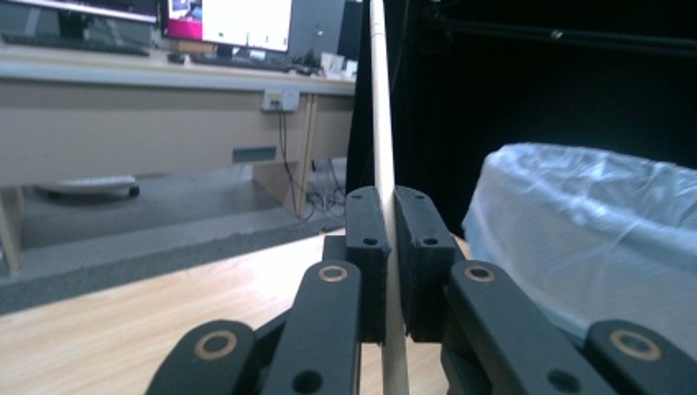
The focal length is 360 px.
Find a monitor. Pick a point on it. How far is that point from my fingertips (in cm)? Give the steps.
Where the fingertips would meet: pixel (381, 217), depth ≈ 11.2 cm
Monitor: pixel (230, 23), depth ≈ 166.7 cm
Forward = object depth − fingertip depth = 166.7 − 11.2 = 155.5 cm
Right of the fingertips ≈ -55.9 cm
Down from the fingertips ≈ -82.0 cm
Total distance = √(forward² + right² + down²) = √(155.5² + (-55.9)² + (-82.0)²) = 184.5 cm
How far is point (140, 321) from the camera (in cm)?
40.7
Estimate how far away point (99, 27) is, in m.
1.55
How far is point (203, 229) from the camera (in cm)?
169.7
